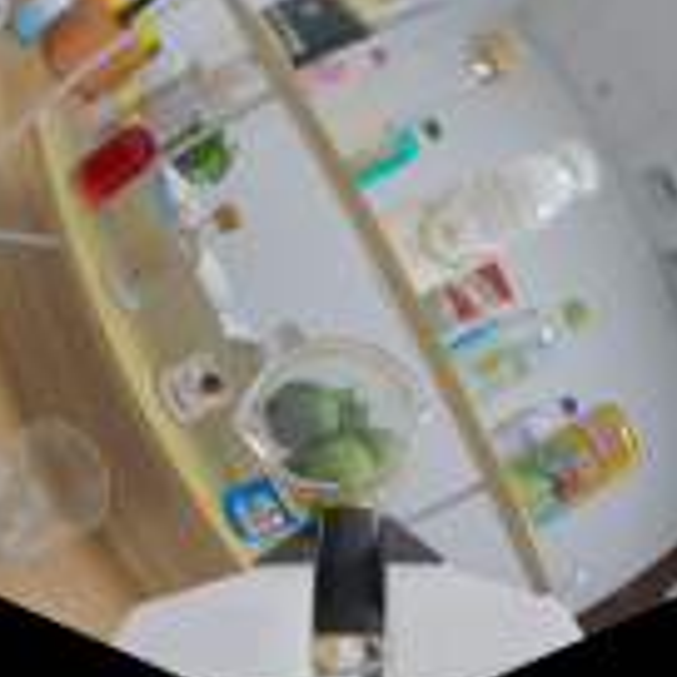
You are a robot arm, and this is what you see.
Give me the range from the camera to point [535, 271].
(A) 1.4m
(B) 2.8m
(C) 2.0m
C
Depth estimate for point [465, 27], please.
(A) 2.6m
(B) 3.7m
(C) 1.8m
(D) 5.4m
C
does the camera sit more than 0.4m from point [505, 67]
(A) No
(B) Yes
A
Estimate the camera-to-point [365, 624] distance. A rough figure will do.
0.1m
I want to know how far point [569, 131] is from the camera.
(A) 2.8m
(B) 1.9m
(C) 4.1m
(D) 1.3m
B
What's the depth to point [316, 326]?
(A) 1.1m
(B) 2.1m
B
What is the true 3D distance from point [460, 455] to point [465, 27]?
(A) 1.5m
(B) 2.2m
B
